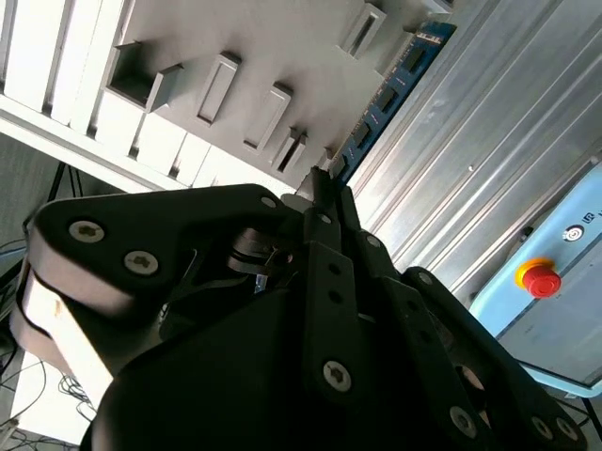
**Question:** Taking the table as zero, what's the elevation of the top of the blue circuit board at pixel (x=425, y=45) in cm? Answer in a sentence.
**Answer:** It reaches 17.0 centimetres.

